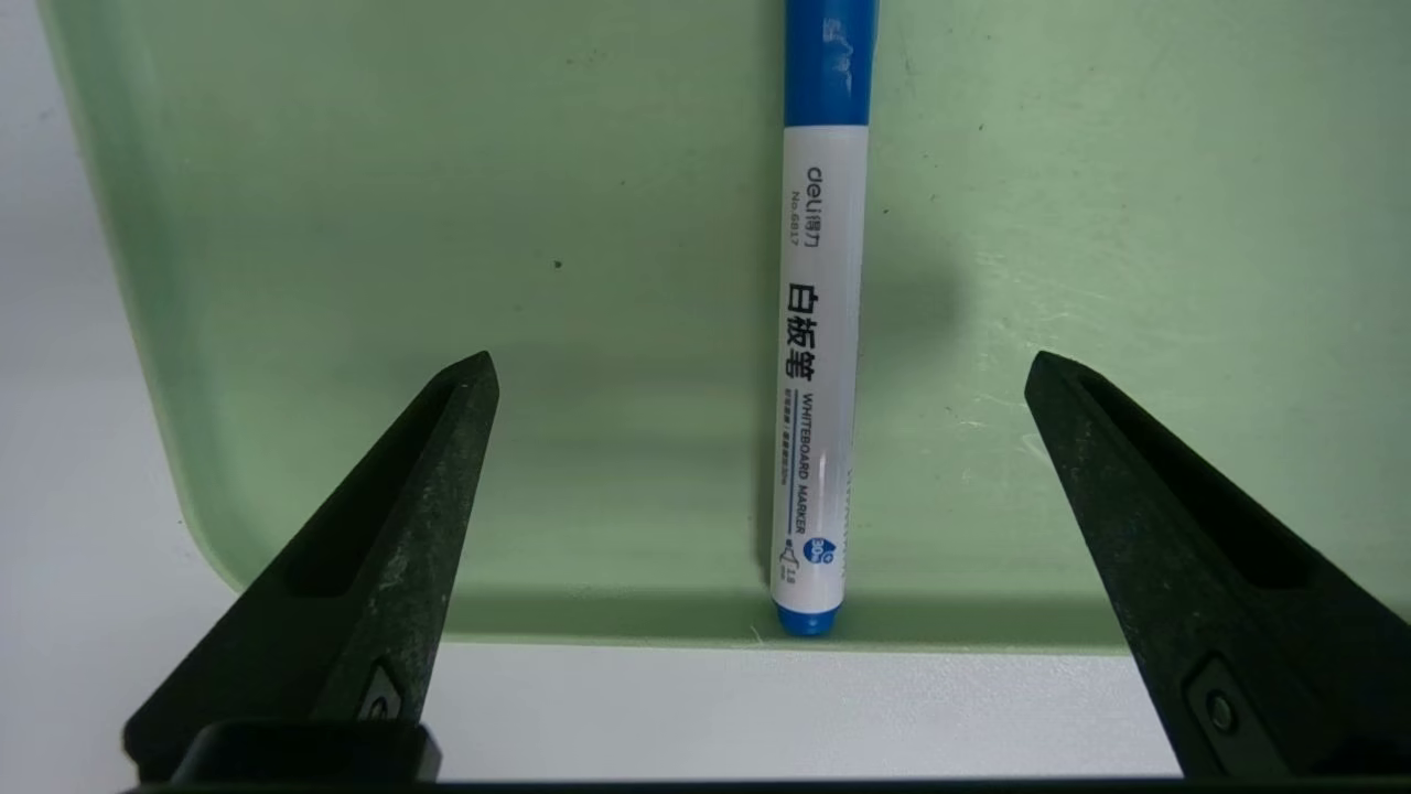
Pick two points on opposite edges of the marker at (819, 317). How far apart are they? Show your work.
Actual span ~ 1.5 cm
Endpoints: (780, 316), (858, 318)
Span in the image = sqrt((858 - 780)**2 + (318 - 316)**2) = 78 px
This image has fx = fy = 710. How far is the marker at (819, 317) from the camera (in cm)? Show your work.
Distance from the camera = focal length * actual span / span in the image = 710 * 1.5 / 78 = 13.7 cm
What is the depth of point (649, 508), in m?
0.168
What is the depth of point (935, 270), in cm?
14.7
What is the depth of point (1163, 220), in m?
0.141
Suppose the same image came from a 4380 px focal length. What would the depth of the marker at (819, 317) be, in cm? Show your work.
Distance from the camera = focal length * actual span / span in the image = 4380 * 1.5 / 78 = 84.2 cm
